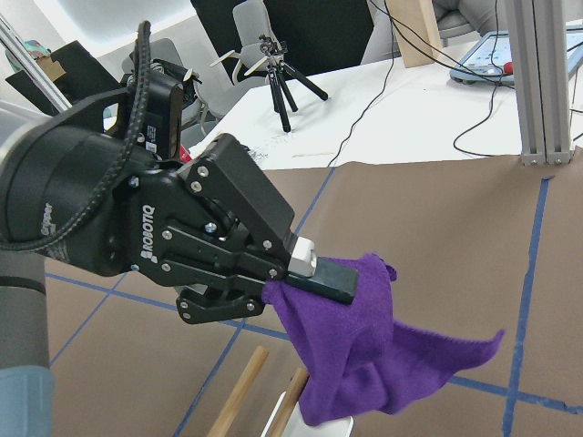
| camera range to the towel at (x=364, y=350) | 0.22 metres |
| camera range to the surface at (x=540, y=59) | 0.54 metres |
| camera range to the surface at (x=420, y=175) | 0.77 metres |
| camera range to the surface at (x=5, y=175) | 0.21 metres |
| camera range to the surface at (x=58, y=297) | 1.02 metres |
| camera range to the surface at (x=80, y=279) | 1.04 metres |
